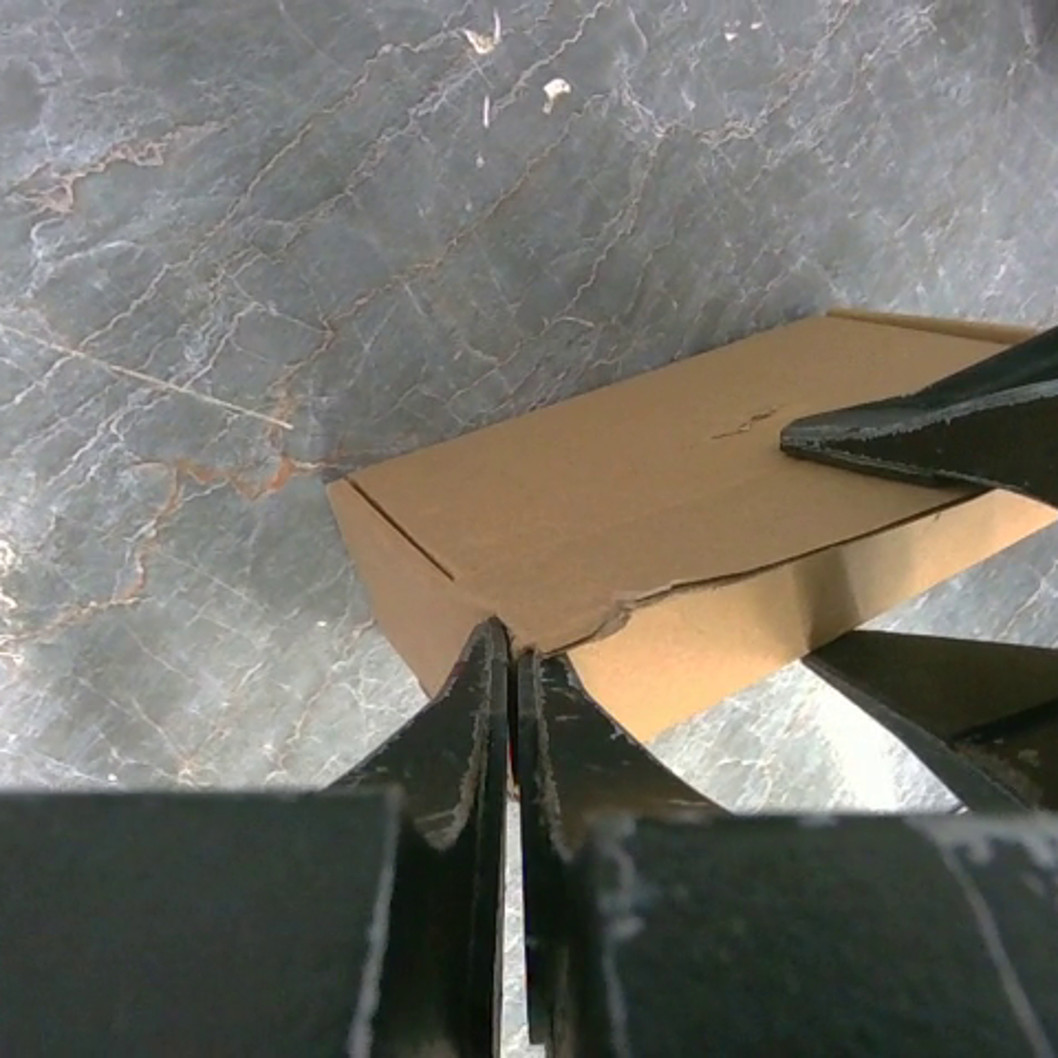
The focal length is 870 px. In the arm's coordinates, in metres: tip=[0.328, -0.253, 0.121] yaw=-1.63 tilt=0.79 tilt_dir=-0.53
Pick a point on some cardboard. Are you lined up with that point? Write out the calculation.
Cardboard: pixel (633, 523)
Spot straight below the gripper: (444, 595)
Gap right in the picture ≈ 0.041 m
Gap up in the picture ≈ 0.013 m
Picture right, in the arm's axes = (cos(yaw), sin(yaw)) = (cos(-1.63), sin(-1.63)) = (-0.059, -0.998)
Picture up, in the arm's axes = (-sin(yaw), cos(yaw)) = (0.998, -0.059)
Move = gap right × picture right + gap up × picture up = 0.041 × (-0.059, -0.998) + 0.013 × (0.998, -0.059) = (0.011, -0.042) m
Goal = tip + move = (0.328, -0.253) + (0.011, -0.042) = (0.339, -0.295) m
Length of the move = √(0.011² + (-0.042)²) = 0.043 m
Lined up (within 0.02 m)? 0.043 ≥ 0.02, so no
